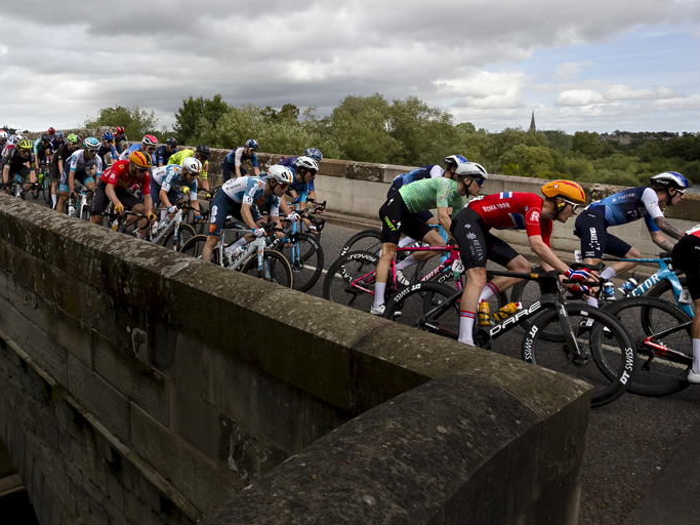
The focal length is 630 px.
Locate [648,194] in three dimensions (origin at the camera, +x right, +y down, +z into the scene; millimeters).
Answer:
(2813, -685, 6534)

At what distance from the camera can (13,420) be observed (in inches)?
226

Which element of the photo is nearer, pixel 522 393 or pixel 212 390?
pixel 522 393

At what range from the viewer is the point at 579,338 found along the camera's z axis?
6.10 metres

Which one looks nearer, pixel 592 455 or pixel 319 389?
pixel 319 389

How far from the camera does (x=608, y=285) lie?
574 centimetres

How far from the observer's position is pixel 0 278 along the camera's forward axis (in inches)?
213

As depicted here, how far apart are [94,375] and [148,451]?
0.72 meters

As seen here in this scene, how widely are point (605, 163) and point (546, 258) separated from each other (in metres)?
83.9

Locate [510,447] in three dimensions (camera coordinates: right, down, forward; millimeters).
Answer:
(460, 541, 2022)

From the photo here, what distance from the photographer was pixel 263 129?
45.2 metres

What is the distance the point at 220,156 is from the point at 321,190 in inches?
129

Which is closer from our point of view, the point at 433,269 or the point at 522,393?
the point at 522,393

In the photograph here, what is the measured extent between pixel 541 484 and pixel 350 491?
35.0 inches

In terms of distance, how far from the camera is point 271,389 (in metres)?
2.86

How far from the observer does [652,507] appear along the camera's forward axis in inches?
146

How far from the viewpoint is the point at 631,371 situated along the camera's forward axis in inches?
201

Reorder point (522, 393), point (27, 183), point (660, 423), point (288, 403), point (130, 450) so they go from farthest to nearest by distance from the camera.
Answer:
point (27, 183) → point (660, 423) → point (130, 450) → point (288, 403) → point (522, 393)

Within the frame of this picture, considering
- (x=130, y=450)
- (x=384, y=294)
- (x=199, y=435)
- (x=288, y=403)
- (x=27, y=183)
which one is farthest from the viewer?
(x=27, y=183)

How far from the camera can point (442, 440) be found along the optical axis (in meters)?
1.87

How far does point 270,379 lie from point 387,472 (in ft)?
4.06

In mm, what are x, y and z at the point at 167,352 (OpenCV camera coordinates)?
(-1019, 499, 3423)

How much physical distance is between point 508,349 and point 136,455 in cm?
381
